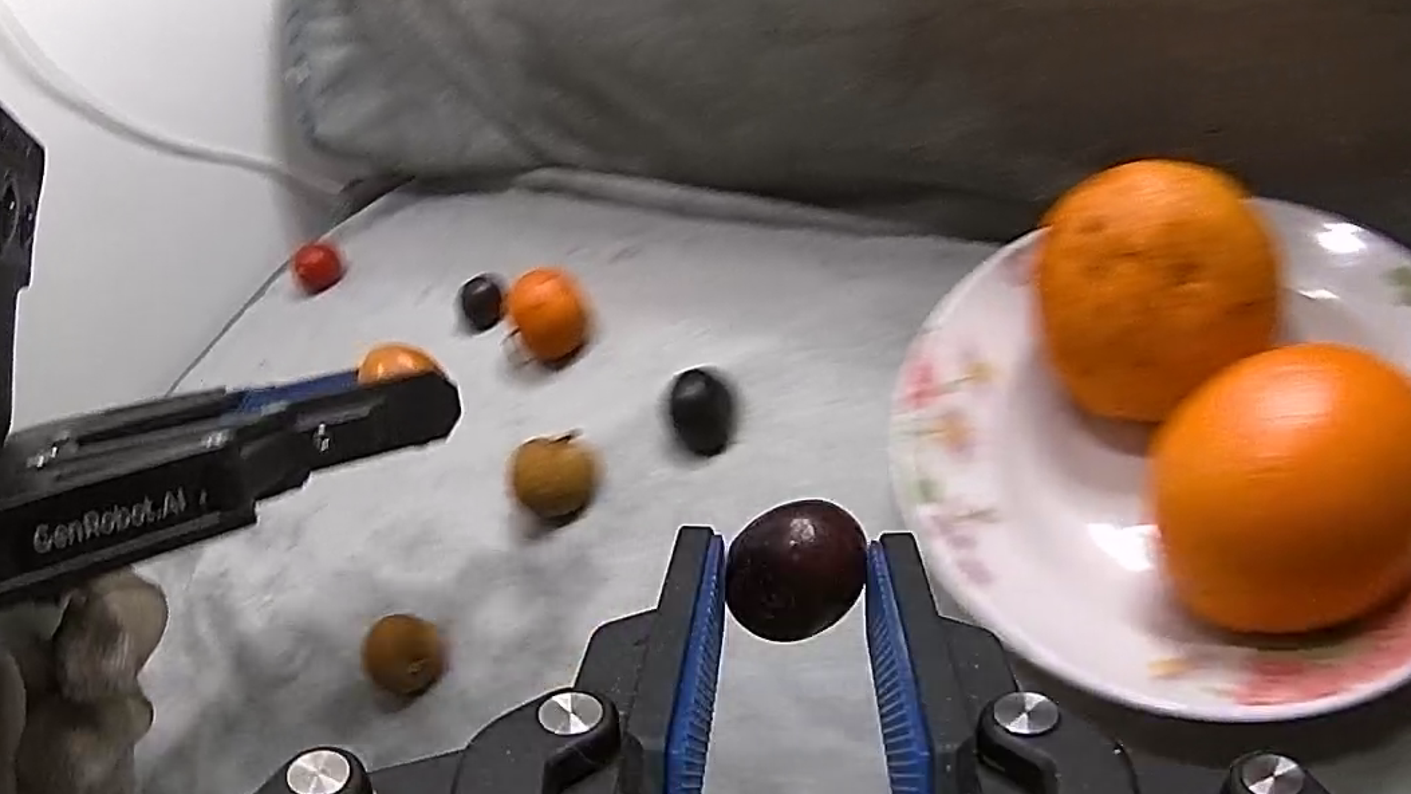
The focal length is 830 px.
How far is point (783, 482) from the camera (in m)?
0.253
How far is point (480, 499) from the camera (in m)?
0.282
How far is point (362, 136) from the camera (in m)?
0.452
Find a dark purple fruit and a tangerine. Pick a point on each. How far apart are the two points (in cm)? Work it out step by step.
Dark purple fruit: pixel (797, 562), depth ≈ 11.8 cm
Tangerine: pixel (1297, 476), depth ≈ 13.8 cm
Difference in the image plane ≈ 9.8 cm
Depth difference = 13.8 − 11.8 = 2.0 cm
Total distance = √(difference in the image plane² + depth difference²) = √(9.8² + 2.0²) = 10.0 cm
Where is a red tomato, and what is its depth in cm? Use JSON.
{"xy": [314, 266], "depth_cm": 44.0}
